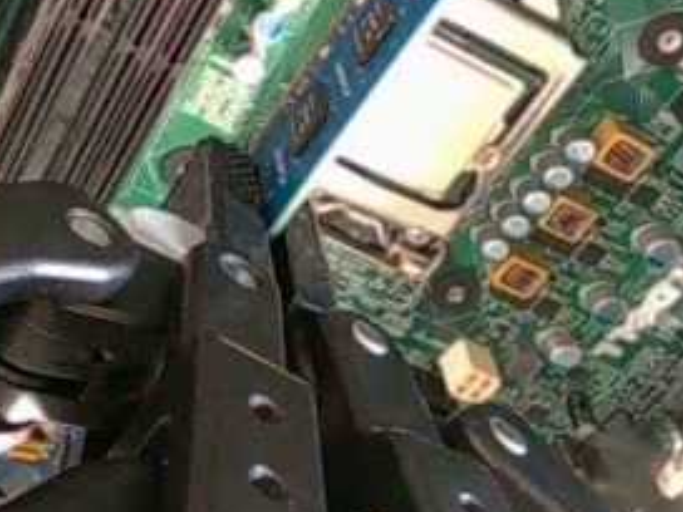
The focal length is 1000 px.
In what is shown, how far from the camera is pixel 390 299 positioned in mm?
255

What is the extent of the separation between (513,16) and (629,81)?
34mm

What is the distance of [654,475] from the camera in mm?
274

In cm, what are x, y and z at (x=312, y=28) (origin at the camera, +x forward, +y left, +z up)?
(21.2, 0.6, 4.8)

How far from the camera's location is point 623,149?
230 millimetres

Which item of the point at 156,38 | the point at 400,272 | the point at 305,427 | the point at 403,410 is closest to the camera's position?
the point at 305,427

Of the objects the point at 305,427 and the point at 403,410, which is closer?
the point at 305,427

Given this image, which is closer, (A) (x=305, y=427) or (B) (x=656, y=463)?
(A) (x=305, y=427)

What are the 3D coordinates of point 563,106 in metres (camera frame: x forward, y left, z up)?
(0.229, -0.047, 0.033)

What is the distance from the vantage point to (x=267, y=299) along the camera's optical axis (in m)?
0.12

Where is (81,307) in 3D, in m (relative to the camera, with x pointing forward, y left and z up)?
(0.109, 0.029, -0.006)

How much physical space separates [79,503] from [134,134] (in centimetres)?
14.5

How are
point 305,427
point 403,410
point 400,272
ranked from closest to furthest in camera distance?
point 305,427 < point 403,410 < point 400,272

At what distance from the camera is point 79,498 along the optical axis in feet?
0.26

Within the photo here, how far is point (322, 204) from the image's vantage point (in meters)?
0.23

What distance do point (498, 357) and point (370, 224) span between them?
5.8 cm

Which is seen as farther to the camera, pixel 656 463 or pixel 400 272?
pixel 656 463

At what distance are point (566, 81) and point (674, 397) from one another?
0.11 meters

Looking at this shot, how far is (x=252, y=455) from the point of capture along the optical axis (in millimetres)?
88

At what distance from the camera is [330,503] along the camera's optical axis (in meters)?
0.11

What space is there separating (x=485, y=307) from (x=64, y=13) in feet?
0.42

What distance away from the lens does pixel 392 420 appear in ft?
0.38

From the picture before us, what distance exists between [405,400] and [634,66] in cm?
13.2
